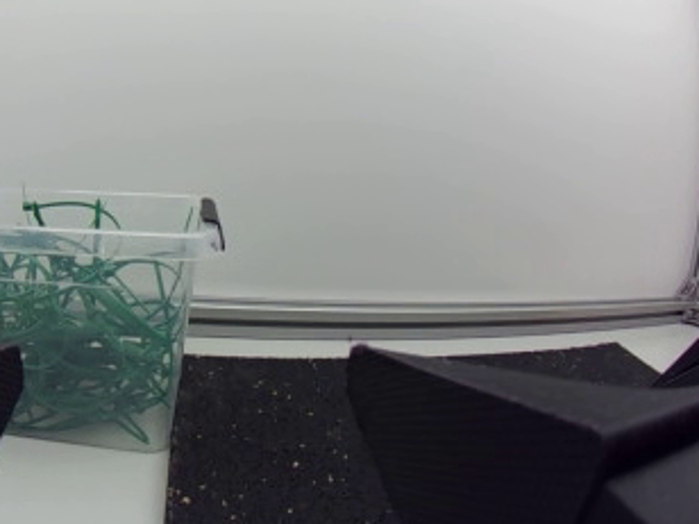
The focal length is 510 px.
**Question:** Estimate depth: the spot at [132, 352]. [centimeters] Use a full sentence.
**Answer:** The camera's distance to the spot at [132, 352] comes out to 32.1 cm.

**Question:** Compute the depth of the spot at [69, 413] in camera coordinates. [centimeters] Use a full sentence.
**Answer:** The estimated depth of the spot at [69, 413] from the camera is 32.4 cm.

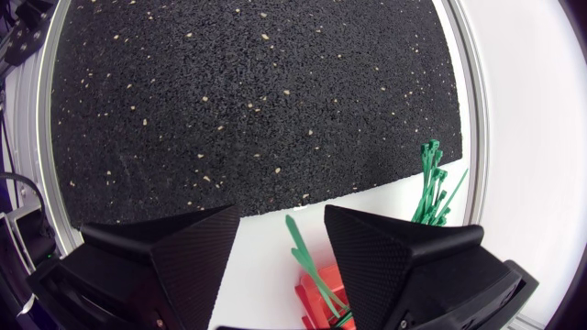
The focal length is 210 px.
**Question:** Estimate depth: the spot at [193, 223]. [centimeters] Use a full sentence.
**Answer:** The camera's distance to the spot at [193, 223] comes out to 6.6 cm.

**Question:** Compute the depth of the red box located at [315, 293] in camera coordinates. [centimeters] Use a full sentence.
**Answer:** The estimated depth of the red box located at [315, 293] from the camera is 15.8 cm.

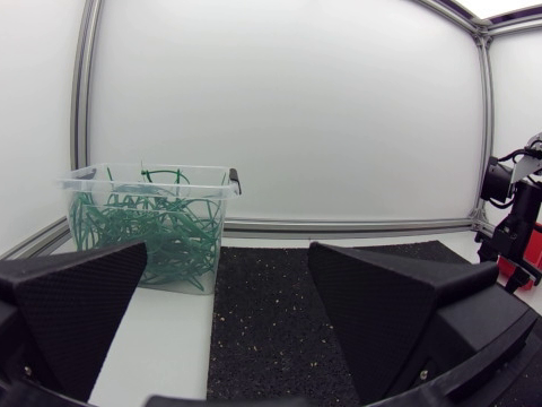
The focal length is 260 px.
**Question:** Estimate depth: the bin located at [153, 221]. [centimeters] Use a full sentence.
**Answer:** The camera's distance to the bin located at [153, 221] comes out to 31.1 cm.

**Question:** Compute the depth of the spot at [340, 44] in camera coordinates. [centimeters] Use a full sentence.
**Answer:** The estimated depth of the spot at [340, 44] from the camera is 56.6 cm.

